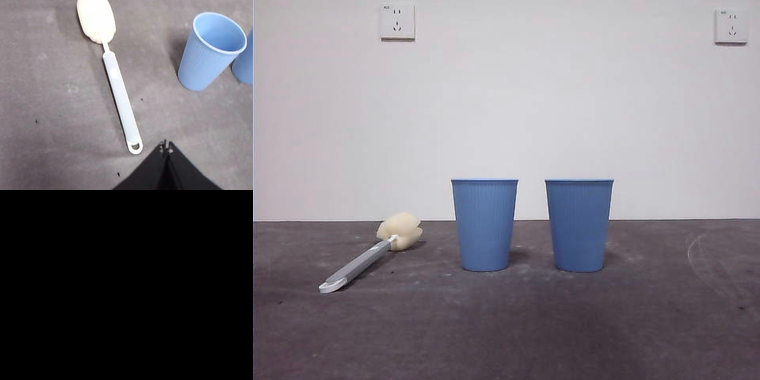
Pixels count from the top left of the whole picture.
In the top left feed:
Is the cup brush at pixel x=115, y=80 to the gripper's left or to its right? Left!
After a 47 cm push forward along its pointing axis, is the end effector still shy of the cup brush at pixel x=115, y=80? No.
